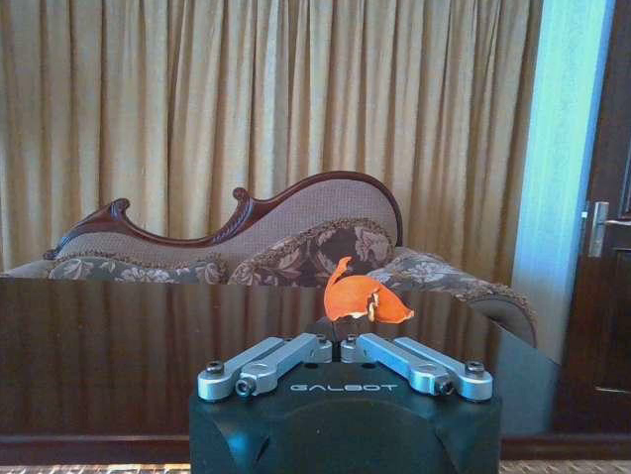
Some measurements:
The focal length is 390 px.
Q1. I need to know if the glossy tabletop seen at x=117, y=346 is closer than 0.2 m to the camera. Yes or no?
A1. No

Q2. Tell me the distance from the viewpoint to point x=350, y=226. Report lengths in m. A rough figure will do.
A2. Somewhere near 1.67 m.

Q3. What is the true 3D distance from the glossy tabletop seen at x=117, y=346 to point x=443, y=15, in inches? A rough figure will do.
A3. Roughly 105 in.

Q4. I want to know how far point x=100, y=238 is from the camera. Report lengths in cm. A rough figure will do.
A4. Looks like 177 cm.

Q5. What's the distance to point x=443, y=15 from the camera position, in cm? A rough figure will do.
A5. Roughly 240 cm.

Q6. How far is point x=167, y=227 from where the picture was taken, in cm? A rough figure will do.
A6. That's 234 cm.

